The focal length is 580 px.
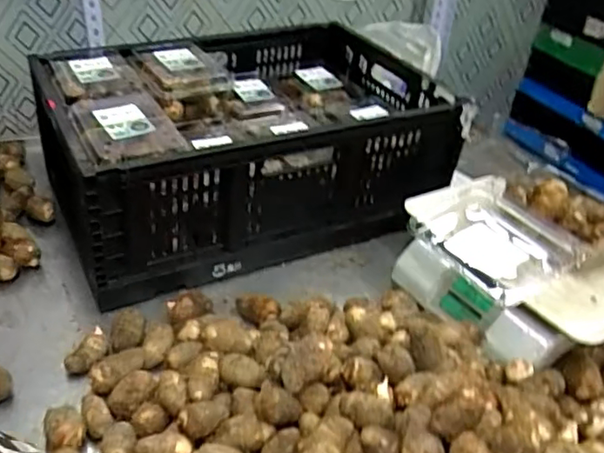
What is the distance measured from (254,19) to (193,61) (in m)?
0.308

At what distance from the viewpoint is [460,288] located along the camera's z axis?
0.783m

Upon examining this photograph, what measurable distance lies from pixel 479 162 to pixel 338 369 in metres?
0.694

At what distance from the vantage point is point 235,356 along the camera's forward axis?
665 mm

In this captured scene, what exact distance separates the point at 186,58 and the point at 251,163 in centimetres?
28.7

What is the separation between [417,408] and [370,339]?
14.0 centimetres

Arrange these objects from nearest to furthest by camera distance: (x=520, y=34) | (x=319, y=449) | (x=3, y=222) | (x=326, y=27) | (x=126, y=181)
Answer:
(x=319, y=449)
(x=126, y=181)
(x=3, y=222)
(x=326, y=27)
(x=520, y=34)

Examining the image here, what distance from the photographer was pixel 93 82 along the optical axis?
2.793 feet

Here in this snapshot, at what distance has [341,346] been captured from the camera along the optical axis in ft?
2.226

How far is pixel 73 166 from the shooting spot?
67.6 cm

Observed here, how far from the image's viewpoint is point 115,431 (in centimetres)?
60.5

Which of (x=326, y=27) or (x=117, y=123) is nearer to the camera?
(x=117, y=123)

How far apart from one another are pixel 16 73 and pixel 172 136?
51.4 centimetres

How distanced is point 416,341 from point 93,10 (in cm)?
80.7

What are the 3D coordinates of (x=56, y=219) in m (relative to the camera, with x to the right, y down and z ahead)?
(-0.411, -0.012, 0.932)

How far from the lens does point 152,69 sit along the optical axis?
36.12 inches

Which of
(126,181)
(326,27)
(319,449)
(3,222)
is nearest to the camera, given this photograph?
(319,449)

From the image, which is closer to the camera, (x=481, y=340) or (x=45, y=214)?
(x=481, y=340)

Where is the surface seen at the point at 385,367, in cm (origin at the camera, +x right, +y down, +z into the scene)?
(8.2, 14.2, 60.5)

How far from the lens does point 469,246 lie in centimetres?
78.1

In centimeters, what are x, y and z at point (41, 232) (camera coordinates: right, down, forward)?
(-42.2, 1.0, 90.1)

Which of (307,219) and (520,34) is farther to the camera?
(520,34)

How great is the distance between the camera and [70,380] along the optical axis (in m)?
0.685
